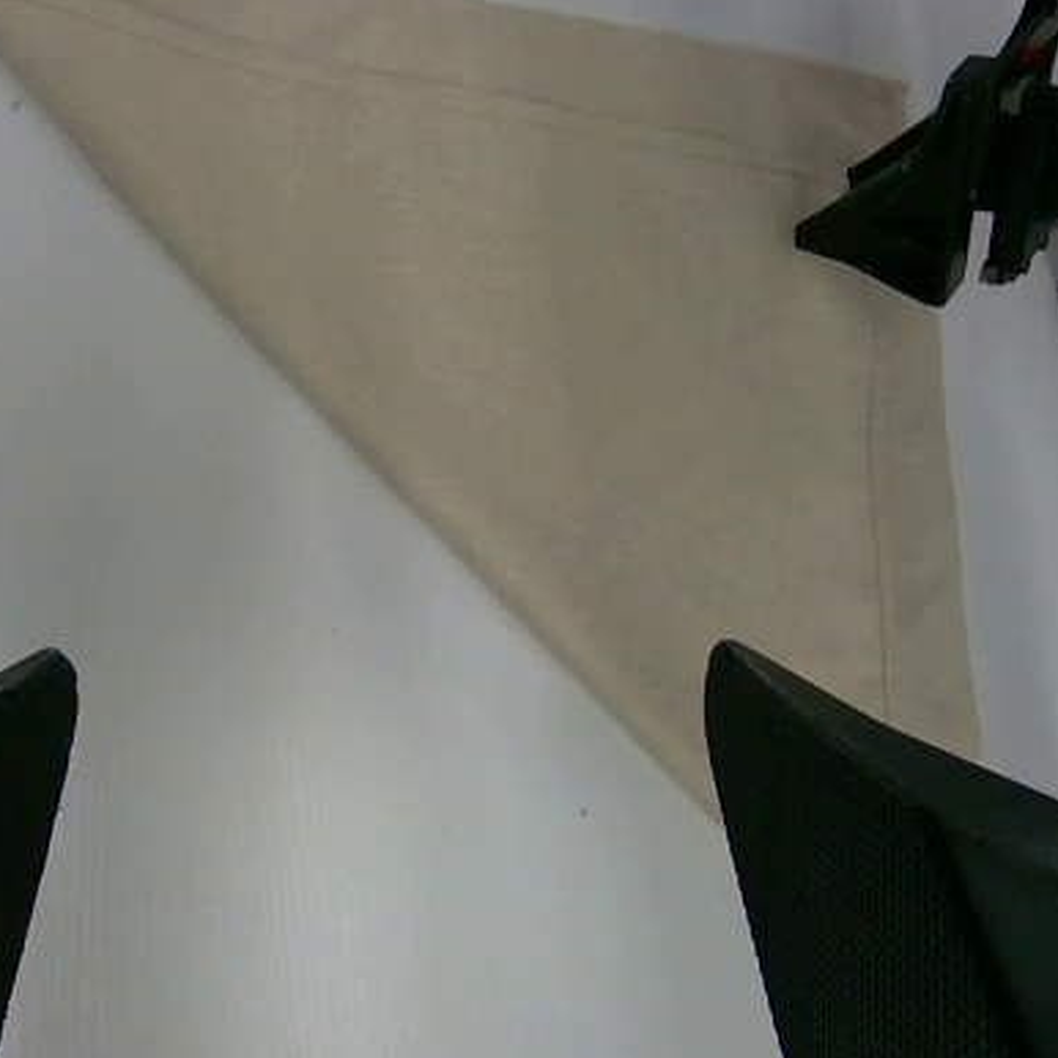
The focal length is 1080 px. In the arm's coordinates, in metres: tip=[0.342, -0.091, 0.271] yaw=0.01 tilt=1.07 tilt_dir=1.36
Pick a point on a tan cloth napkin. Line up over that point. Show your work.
Tan cloth napkin: at (489, 223)
Where the gripper would land: (116, 671)
Offset right in the image ≈ 0.150 m
Offset up in the image ≈ 0.192 m
Image right, in the arm's axes = (cos(yaw), sin(yaw)) = (cos(0.01), sin(0.01)) = (1.000, 0.010)
Image up, in the arm's axes = (-sin(yaw), cos(yaw)) = (-0.010, 1.000)
Move = offset right × image right + offset up × image up = 0.150 × (1.000, 0.010) + 0.192 × (-0.010, 1.000) = (0.148, 0.194) m
Goal = tip + move = (0.342, -0.091) + (0.148, 0.194) = (0.490, 0.103) m
Distance to move = √(0.148² + 0.194²) = 0.244 m
Lined up already (within 0.02 m)? 0.244 ≥ 0.02, so no
